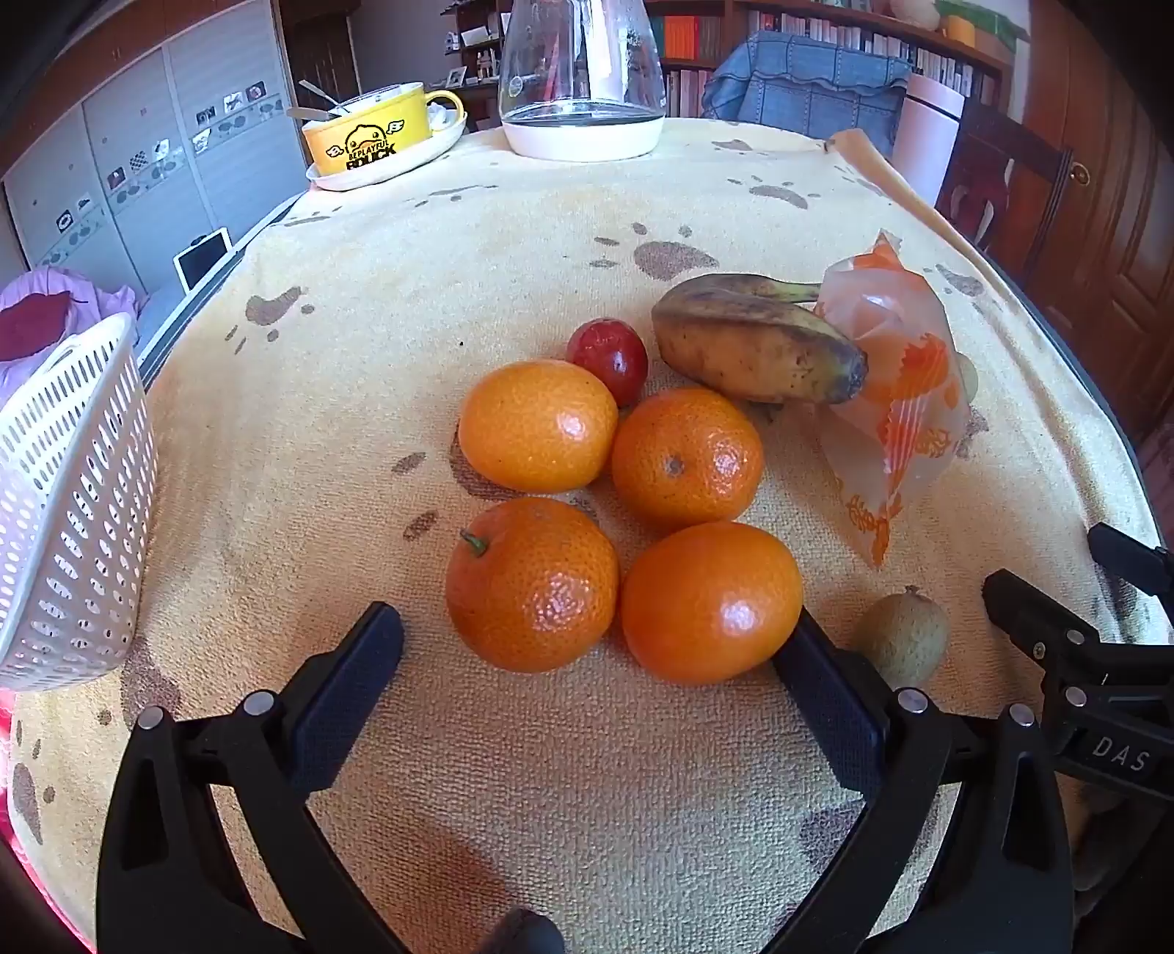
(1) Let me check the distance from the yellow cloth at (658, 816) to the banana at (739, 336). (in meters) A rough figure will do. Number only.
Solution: 0.11
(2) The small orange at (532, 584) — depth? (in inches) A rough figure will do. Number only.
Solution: 3
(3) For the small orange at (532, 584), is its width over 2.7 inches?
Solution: no
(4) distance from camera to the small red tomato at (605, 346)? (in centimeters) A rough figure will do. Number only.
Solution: 14
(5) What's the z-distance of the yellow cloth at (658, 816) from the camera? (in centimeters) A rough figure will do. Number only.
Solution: 8
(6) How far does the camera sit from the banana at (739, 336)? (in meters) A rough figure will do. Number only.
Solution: 0.10
